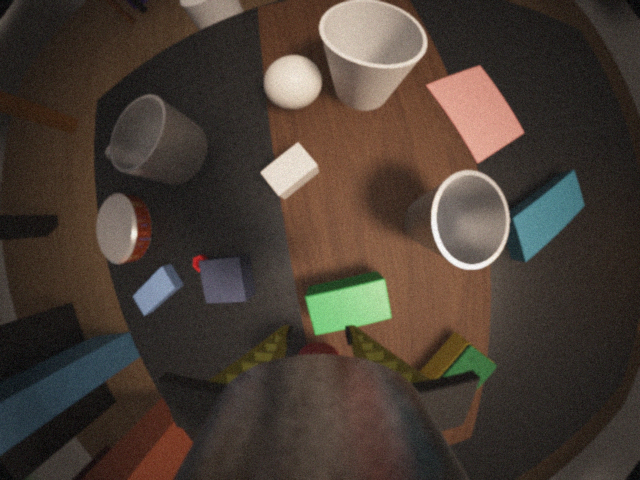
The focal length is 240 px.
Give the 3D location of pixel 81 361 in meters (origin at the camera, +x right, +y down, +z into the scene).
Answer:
(-1.160, 0.591, 0.649)

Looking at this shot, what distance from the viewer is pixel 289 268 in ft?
0.786

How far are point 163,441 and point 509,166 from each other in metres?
1.369

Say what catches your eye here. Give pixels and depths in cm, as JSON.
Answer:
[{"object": "block", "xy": [348, 302], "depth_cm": 20.0}, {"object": "ball", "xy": [292, 82], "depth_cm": 17.8}, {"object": "nut", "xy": [196, 261], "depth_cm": 23.7}, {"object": "cup", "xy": [461, 220], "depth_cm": 19.6}]

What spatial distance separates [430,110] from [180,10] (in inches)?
78.37

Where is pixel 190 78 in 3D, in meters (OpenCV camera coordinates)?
(-0.168, -0.210, 0.233)

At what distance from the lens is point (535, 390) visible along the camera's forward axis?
9.22 inches

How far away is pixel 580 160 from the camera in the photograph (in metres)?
0.210

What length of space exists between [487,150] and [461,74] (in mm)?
104

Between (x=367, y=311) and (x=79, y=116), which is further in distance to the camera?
(x=79, y=116)

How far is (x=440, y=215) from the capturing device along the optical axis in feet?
0.739

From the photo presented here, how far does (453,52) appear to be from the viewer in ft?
0.705

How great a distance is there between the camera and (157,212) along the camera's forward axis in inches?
9.59

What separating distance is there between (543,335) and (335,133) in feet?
1.327

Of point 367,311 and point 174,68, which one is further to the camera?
point 174,68

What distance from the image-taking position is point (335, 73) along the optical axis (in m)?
0.171

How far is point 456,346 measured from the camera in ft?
0.699

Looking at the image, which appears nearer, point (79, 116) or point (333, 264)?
point (333, 264)
